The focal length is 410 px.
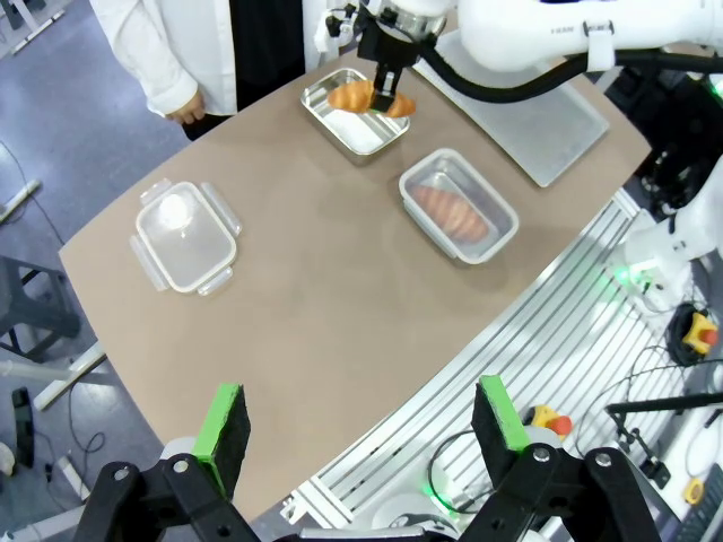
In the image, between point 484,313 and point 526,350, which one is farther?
point 526,350

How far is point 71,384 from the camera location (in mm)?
1358

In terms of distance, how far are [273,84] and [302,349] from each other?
1.953ft

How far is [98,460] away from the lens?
1287 mm

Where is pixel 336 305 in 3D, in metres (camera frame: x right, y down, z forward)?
(-0.039, 0.044, 0.641)

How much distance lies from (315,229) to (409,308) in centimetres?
20.1

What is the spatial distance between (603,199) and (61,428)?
200.4cm

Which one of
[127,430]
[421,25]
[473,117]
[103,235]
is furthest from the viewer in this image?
[127,430]

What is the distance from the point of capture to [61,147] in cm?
162.6

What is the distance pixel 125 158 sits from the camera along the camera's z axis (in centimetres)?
162.9

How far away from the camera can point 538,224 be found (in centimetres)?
70.7

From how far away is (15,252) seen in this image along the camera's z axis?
146.8 centimetres

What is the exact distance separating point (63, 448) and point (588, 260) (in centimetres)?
196.6

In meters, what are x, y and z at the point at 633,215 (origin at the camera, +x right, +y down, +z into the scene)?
(0.707, -0.161, 0.895)

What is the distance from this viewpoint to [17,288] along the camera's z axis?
112.4 cm

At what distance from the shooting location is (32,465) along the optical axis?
1.223 m

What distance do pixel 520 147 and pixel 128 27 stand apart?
76.5 centimetres

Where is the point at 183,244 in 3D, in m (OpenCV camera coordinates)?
(-0.301, -0.055, 0.650)

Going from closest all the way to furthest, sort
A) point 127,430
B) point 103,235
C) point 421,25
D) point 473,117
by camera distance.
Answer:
point 421,25 → point 103,235 → point 473,117 → point 127,430

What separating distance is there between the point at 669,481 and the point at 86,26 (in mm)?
3487

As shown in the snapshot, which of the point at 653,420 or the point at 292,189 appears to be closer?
the point at 292,189

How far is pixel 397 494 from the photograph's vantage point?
690mm
